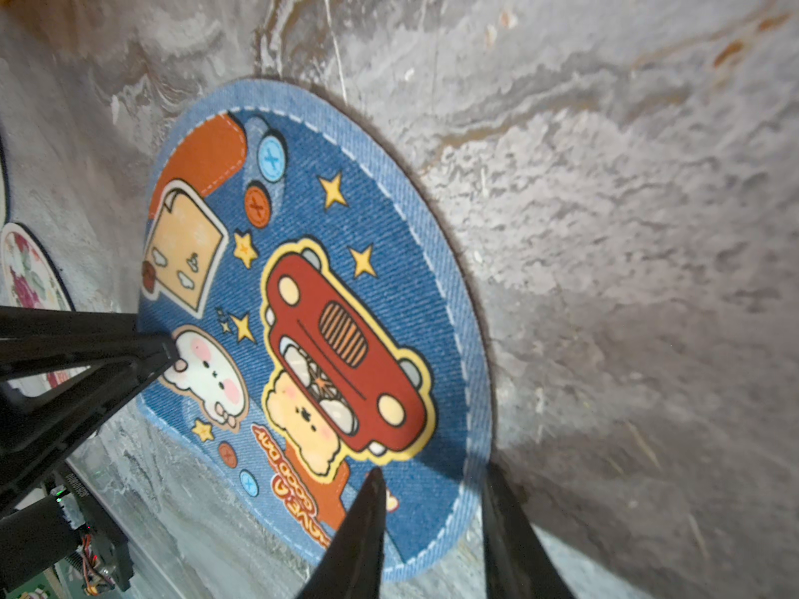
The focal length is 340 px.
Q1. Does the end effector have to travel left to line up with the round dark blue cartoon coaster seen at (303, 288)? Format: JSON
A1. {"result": true}

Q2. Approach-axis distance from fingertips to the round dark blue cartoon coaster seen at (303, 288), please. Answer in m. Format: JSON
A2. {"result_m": 0.038}

